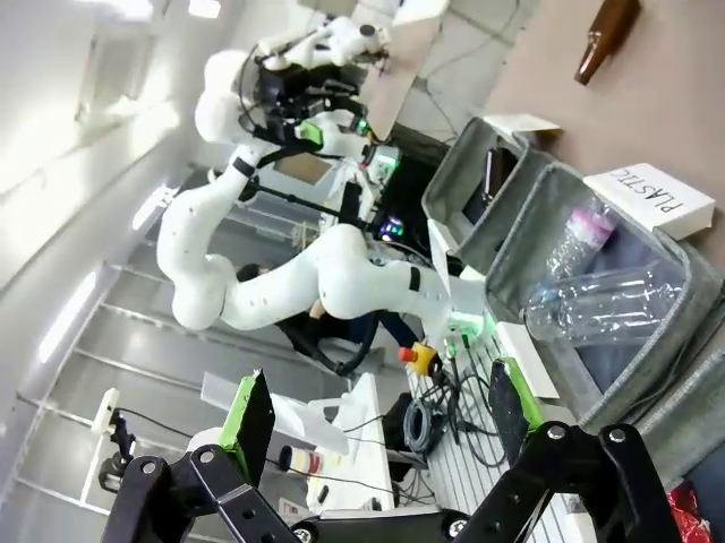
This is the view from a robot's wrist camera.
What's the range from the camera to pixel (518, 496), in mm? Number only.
76
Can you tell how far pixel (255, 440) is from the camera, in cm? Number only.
12.7
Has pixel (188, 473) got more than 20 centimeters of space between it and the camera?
no
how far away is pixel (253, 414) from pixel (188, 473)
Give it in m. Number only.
0.036
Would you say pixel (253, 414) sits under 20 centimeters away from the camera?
yes
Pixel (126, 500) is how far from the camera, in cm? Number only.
7.8
